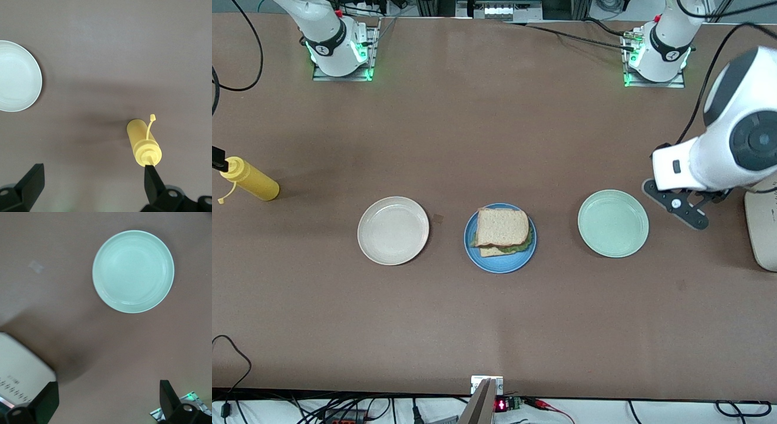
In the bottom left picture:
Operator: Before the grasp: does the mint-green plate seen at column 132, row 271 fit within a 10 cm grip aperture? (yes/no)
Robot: no
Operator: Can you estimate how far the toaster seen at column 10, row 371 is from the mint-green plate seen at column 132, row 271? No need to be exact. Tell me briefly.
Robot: 40 cm or so.
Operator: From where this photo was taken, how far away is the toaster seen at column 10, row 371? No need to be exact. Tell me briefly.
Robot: Close to 43 cm.
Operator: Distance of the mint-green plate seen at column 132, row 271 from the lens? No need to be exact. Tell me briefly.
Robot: Approximately 43 cm.
